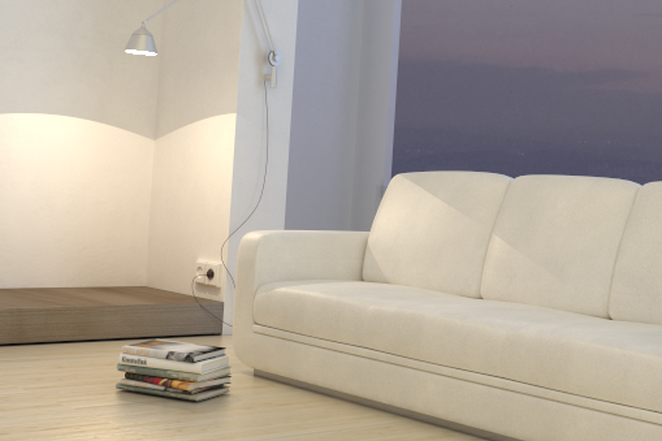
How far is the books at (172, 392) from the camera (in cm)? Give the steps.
Endpoints: (115, 386), (227, 391)
Actual size ≈ 40.0 cm
Apparent size = √((227 - 115)² + (391 - 386)²) = 112 px
Focal length ≈ 1150 px
Distance = focal length × actual size / apparent size = 1150 × 40.0 / 112 = 410.7 cm
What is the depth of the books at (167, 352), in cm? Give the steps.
Endpoints: (130, 344), (225, 356)
Actual size ≈ 34.1 cm
Apparent size = √((225 - 130)² + (356 - 344)²) = 96 px
Distance = focal length × actual size / apparent size = 1150 × 34.1 / 96 = 408.5 cm
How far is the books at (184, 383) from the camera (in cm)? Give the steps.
Endpoints: (125, 378), (230, 381)
Actual size ≈ 37.4 cm
Apparent size = √((230 - 125)² + (381 - 378)²) = 105 px
Distance = focal length × actual size / apparent size = 1150 × 37.4 / 105 = 409.6 cm
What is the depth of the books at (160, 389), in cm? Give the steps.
Endpoints: (116, 385), (224, 389)
Actual size ≈ 38.7 cm
Apparent size = √((224 - 116)² + (389 - 385)²) = 108 px
Distance = focal length × actual size / apparent size = 1150 × 38.7 / 108 = 412.1 cm
